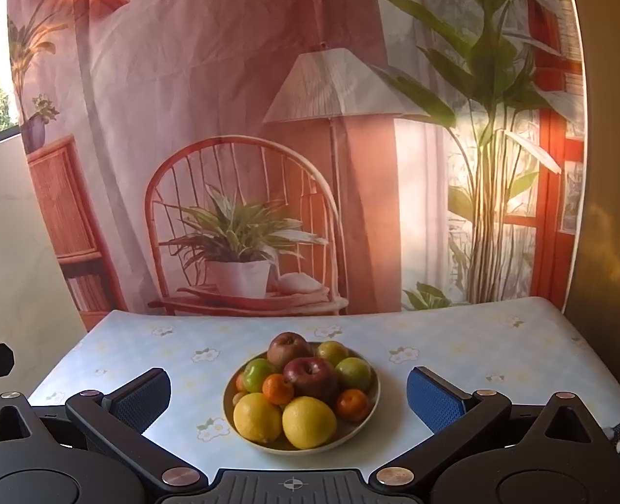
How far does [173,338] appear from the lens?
60.3cm

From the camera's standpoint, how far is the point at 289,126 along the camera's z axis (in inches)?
23.84

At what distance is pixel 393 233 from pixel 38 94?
0.85 m

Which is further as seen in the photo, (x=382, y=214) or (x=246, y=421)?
(x=382, y=214)

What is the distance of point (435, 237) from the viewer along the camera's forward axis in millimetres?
663

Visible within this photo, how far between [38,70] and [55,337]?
82.6 centimetres

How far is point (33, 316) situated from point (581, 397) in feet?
4.43

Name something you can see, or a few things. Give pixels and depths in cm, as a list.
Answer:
- shallow bowl (372,414): 36.8 cm

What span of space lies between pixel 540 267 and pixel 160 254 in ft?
2.64

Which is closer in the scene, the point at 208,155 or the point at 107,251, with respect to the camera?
the point at 208,155

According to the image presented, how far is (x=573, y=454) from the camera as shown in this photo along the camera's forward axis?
0.168 ft

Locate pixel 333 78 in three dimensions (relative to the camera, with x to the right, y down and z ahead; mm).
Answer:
(41, -292, 563)

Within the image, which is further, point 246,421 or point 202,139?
point 202,139

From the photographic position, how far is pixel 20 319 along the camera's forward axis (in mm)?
865

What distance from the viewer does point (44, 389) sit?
479 millimetres

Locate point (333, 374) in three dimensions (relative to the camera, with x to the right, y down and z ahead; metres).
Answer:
(0.028, 0.140, 0.401)

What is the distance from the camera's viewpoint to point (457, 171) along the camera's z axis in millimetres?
606

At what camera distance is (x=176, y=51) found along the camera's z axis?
22.25 inches
